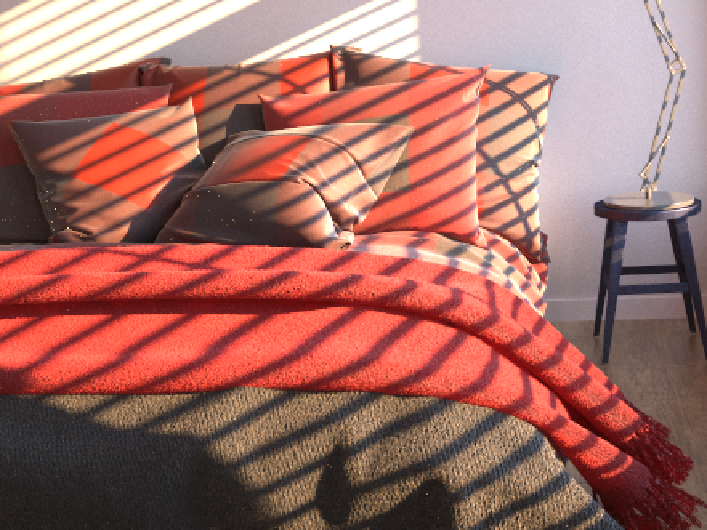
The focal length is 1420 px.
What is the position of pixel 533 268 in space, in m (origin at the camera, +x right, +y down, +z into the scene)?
(0.55, 0.01, 4.43)

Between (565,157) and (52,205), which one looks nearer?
(52,205)

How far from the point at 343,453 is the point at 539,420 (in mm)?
398

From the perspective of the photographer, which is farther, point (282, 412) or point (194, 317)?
point (194, 317)

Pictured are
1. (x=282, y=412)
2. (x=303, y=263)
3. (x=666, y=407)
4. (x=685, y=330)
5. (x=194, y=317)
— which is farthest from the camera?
(x=685, y=330)

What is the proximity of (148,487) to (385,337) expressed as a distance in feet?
1.93

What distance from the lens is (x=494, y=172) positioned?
452 centimetres

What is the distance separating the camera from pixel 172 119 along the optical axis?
454cm

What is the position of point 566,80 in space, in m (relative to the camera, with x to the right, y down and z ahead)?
(0.73, -0.64, 4.92)

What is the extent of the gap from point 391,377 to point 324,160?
4.39ft

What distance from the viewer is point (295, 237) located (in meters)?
3.95

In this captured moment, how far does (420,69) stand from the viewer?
4700 millimetres

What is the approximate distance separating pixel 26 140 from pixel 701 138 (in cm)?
227

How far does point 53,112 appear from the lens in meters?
4.59

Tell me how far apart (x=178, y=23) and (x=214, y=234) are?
4.13ft

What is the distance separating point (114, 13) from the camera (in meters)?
5.05

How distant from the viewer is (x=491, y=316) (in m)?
3.09

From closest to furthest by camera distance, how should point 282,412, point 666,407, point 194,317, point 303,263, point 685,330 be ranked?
point 282,412
point 194,317
point 303,263
point 666,407
point 685,330

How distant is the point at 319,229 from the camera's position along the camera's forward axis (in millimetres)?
3939

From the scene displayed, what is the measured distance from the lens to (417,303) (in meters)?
3.08

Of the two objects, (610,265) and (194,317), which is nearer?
(194,317)

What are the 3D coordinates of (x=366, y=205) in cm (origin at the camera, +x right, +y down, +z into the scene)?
(4, -18, 420)

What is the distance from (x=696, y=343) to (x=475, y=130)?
41.0 inches
